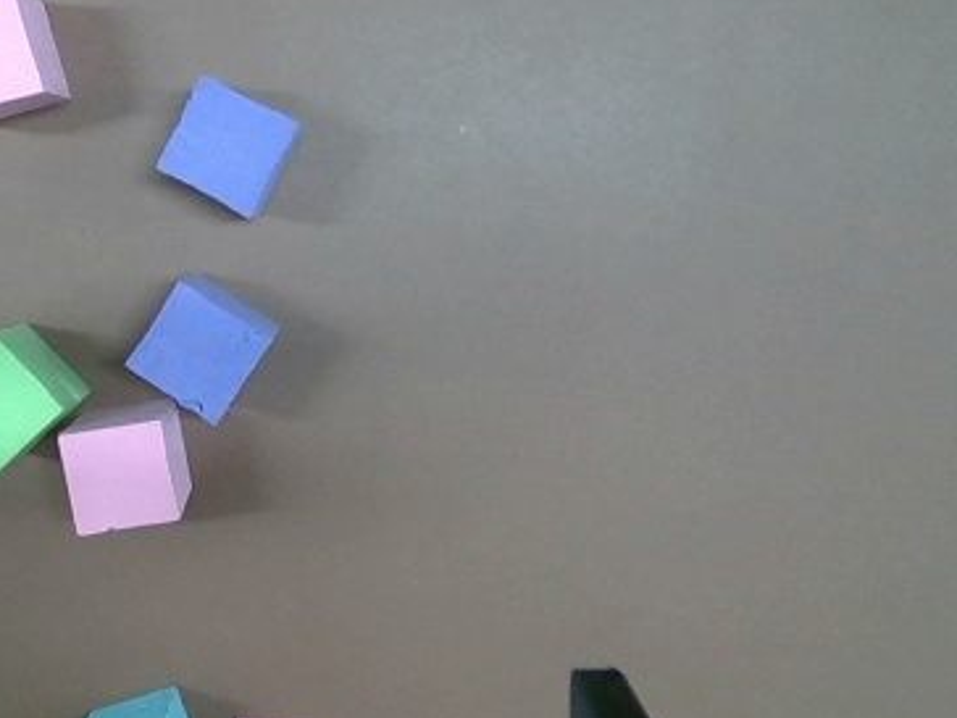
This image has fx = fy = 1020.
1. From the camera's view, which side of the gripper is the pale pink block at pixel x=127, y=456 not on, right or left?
right
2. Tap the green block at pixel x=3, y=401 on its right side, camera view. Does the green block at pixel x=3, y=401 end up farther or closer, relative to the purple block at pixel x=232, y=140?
farther
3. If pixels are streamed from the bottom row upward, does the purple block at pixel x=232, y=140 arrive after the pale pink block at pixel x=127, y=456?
yes
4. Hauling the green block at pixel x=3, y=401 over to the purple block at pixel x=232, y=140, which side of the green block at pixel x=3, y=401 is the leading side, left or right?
right
